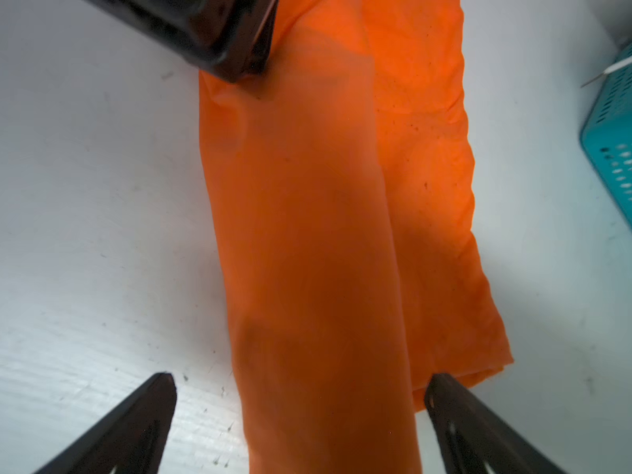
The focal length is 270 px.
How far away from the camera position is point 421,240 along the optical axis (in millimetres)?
222

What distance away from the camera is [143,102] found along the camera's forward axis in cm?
14.6

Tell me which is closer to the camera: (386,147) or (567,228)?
(386,147)

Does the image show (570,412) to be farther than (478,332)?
Yes

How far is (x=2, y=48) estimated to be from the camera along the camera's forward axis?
0.397 ft

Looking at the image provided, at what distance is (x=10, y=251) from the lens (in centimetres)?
11.9

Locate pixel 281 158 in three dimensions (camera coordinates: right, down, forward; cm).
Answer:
(-1.8, -3.7, 13.3)

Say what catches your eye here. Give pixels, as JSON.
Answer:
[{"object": "strip", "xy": [310, 205]}]

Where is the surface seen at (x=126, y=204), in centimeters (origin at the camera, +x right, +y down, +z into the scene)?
(-10.5, -1.7, 14.0)

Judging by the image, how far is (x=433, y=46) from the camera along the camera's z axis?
234 millimetres

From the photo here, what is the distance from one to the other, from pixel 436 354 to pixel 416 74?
0.700ft

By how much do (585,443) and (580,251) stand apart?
18.9cm

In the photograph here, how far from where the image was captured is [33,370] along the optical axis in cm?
12.0

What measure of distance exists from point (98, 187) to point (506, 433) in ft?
0.62

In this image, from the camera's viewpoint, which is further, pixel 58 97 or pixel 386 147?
pixel 386 147

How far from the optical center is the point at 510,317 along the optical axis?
0.866ft

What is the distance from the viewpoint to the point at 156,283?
144mm

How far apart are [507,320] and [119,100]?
0.34 m
